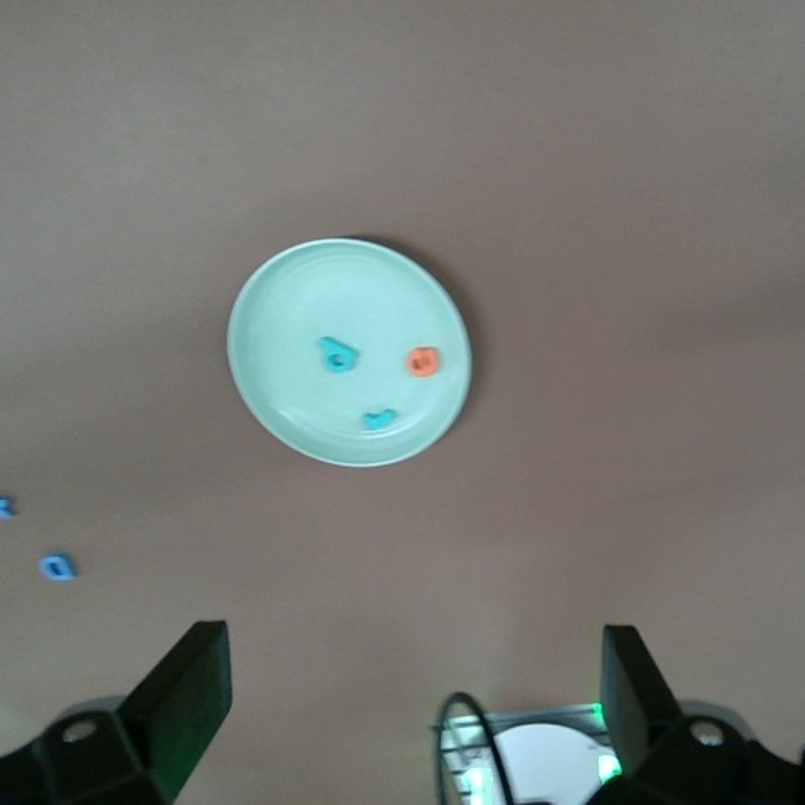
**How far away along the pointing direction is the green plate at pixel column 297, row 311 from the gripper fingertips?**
About 15.3 inches

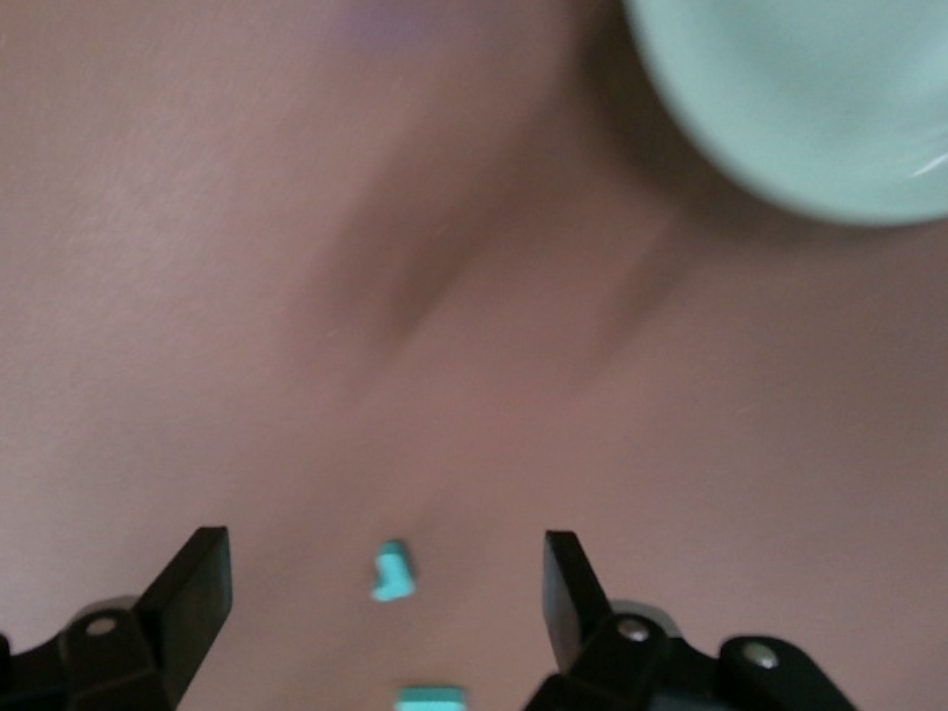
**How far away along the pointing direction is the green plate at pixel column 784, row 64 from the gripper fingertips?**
About 2.0 inches

